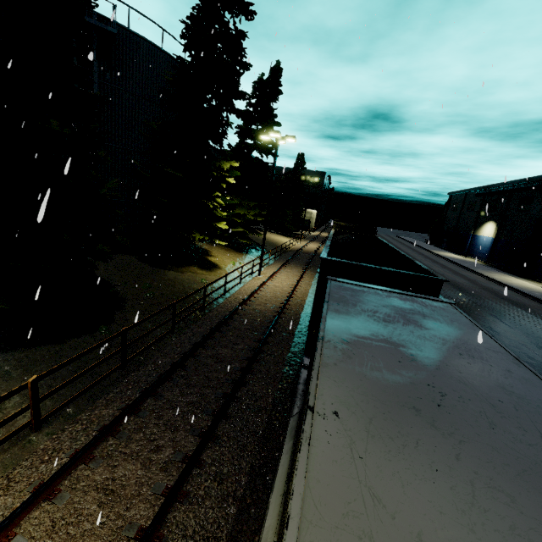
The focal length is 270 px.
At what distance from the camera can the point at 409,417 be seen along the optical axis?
205 centimetres

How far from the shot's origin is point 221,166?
17.4 metres

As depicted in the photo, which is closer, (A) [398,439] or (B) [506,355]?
(A) [398,439]

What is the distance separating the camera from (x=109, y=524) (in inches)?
177

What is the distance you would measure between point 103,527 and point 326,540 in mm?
5338

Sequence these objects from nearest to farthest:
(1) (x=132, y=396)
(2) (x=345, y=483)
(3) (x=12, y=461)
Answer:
(2) (x=345, y=483)
(3) (x=12, y=461)
(1) (x=132, y=396)

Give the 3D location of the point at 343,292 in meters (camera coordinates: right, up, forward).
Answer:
(1.35, -0.40, 5.04)

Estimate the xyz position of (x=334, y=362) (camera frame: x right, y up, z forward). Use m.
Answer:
(0.62, -0.90, 2.65)

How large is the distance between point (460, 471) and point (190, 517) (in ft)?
16.6

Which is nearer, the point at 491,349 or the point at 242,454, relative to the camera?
the point at 491,349

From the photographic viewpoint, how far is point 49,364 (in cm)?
738

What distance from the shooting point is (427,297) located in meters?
5.43

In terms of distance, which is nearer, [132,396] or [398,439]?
[398,439]

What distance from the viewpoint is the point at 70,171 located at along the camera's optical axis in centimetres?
805

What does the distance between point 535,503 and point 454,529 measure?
0.62m

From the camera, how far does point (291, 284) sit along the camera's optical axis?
1952 cm

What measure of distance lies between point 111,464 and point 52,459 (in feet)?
3.78

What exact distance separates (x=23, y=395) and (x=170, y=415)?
3.43 m

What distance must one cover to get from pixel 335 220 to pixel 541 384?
18.0 metres

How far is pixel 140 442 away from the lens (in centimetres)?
600

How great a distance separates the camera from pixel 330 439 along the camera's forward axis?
69.2 inches

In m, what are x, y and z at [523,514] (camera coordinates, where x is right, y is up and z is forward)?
(1.36, -1.31, 1.46)

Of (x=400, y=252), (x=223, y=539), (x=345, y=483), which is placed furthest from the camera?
(x=400, y=252)
